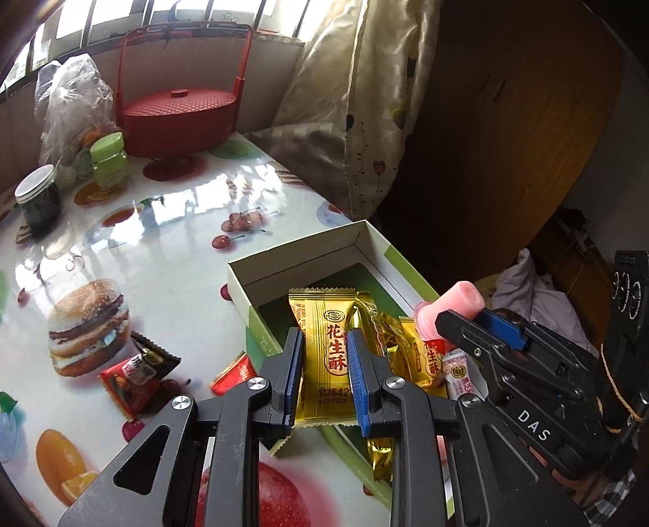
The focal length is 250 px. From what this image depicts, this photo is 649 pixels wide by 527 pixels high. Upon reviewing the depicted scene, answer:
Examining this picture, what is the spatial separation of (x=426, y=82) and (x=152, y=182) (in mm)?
626

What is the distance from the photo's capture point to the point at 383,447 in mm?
108

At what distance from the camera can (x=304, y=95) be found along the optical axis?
1.804 feet

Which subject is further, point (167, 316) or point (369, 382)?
point (167, 316)

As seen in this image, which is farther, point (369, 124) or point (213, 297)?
point (369, 124)

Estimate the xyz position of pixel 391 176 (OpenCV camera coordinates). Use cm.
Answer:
(18.5, -25.7, 61.8)

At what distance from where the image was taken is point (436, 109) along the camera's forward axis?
612mm

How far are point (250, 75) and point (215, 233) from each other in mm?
519

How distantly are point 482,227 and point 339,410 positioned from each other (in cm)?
86.2

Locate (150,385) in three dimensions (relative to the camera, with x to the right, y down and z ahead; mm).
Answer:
(-110, 72, 120)

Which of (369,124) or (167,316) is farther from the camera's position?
(369,124)

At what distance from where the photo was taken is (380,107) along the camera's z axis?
0.505m

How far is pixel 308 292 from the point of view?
0.474ft

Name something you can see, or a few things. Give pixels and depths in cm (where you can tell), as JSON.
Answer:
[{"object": "gold peanut-crisp packet", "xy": [325, 357], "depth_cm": 11.4}, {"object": "dark jar", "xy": [39, 201]}, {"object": "red lidded basket", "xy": [179, 118], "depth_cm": 25.8}, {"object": "glossy fruit-print tablecloth", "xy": [170, 251], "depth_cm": 19.9}, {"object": "red snack packet", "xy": [130, 379], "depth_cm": 11.1}, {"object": "open cardboard box", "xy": [243, 280]}]

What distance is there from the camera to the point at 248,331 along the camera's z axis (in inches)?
6.97

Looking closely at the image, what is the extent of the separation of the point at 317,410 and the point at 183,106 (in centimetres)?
40.6

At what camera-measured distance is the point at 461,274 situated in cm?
86.1

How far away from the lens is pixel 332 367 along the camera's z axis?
0.112 metres
